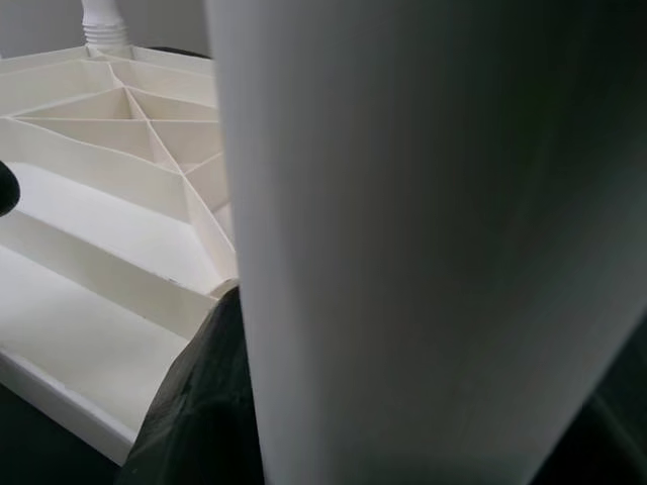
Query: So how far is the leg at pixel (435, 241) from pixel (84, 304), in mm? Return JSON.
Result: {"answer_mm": 200}
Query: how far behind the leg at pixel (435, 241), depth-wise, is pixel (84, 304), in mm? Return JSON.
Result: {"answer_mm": 150}
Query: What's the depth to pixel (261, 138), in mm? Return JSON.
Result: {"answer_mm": 47}
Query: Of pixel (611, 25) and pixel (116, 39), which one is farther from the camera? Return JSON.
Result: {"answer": "pixel (116, 39)"}
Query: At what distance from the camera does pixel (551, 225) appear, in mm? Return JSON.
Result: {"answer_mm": 45}
